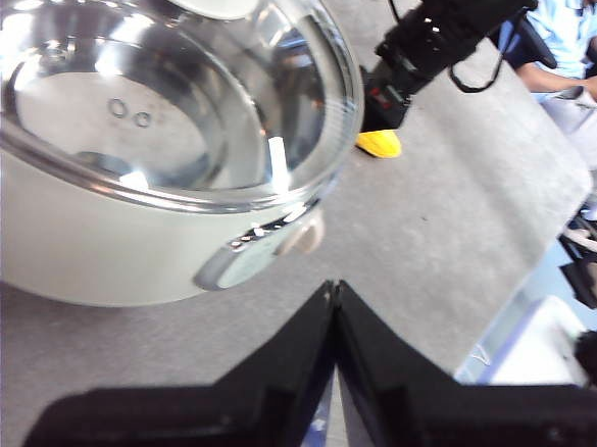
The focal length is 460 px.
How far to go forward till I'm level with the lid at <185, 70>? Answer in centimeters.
Roughly 25.4 cm.
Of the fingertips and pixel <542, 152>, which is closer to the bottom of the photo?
The fingertips are nearer the bottom of the photo than pixel <542, 152>.
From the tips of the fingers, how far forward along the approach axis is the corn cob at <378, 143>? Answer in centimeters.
I'd say 37.3 cm.
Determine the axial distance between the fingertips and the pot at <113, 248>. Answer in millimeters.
The pot at <113, 248> is 78 mm ahead.
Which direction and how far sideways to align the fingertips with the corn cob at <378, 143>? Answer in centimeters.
I'd say 4.5 cm to the right.
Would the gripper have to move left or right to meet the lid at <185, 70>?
The lid at <185, 70>? left.
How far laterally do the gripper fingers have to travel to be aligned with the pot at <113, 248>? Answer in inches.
About 3.8 in to the left.
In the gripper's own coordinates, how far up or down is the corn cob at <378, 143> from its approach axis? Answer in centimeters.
Shift 4.1 cm down.
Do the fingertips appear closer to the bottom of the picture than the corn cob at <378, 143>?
Yes.
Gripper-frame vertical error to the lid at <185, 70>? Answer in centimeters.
It's 4.2 cm up.
